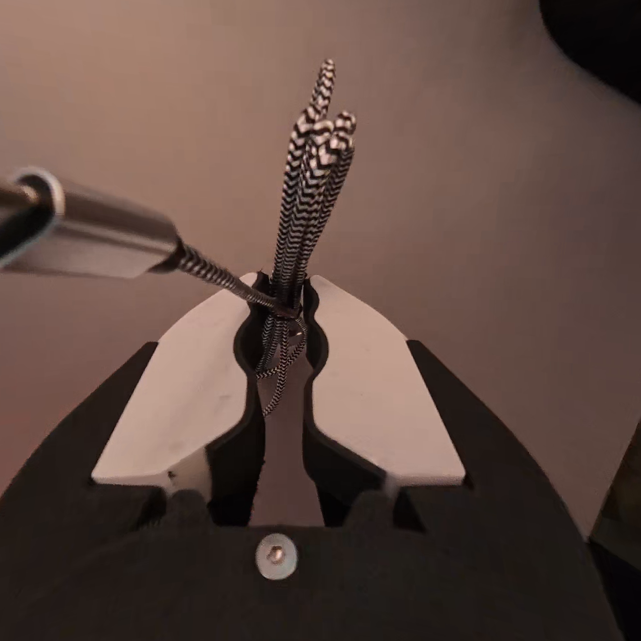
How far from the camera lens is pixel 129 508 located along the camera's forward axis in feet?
0.190

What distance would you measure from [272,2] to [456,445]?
22.8cm

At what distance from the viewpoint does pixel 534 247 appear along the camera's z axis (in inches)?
9.74

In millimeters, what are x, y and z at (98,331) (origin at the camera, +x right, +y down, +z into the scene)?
(-128, 6, 197)

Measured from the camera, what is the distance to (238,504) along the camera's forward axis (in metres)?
0.237

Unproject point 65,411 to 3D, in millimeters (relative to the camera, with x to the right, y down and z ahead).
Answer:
(-151, 53, 202)

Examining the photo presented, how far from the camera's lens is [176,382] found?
80 mm

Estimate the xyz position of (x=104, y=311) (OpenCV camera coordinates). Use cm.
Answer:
(-12.4, -0.6, 19.5)

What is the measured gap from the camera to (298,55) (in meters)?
0.191

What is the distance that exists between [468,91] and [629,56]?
90 mm

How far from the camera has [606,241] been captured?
10.16 inches

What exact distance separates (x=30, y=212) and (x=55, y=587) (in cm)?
4.8

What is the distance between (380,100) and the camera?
0.677ft

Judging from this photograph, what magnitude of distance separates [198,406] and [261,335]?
4.0cm

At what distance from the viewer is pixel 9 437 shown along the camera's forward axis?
0.647 ft

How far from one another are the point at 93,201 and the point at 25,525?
2.03 inches

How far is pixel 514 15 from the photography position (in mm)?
213
